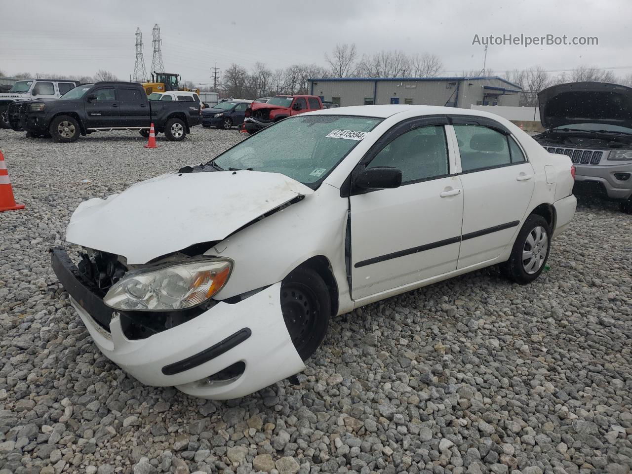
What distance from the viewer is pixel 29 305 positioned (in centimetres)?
340

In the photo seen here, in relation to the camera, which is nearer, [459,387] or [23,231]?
[459,387]

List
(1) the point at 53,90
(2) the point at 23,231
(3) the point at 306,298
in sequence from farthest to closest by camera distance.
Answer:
(1) the point at 53,90
(2) the point at 23,231
(3) the point at 306,298

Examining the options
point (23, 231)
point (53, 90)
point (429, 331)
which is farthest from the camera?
point (53, 90)

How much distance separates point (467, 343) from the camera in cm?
319

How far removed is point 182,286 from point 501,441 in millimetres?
1739

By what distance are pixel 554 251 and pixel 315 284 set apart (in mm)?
3772

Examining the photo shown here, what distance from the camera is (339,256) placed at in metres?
2.69

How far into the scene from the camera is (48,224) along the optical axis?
5422mm

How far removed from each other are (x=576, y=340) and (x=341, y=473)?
2145 millimetres

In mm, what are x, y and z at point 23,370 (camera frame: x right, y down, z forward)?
(-1680, 768, 2654)

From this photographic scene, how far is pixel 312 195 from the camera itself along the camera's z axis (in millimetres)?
2611

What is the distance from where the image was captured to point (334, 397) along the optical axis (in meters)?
2.57

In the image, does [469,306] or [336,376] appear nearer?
[336,376]

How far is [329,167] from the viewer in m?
2.84

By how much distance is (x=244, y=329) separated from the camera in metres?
2.14

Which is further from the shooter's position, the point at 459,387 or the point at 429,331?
the point at 429,331

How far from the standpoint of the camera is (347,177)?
9.04 feet

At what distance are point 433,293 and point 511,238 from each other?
77 cm

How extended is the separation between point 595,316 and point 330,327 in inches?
83.9

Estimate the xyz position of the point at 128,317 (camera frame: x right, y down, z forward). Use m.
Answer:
(-0.88, 0.38, 2.16)

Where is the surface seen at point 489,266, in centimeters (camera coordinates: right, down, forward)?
(153, 26, 407)

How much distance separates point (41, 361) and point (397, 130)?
2.66 metres
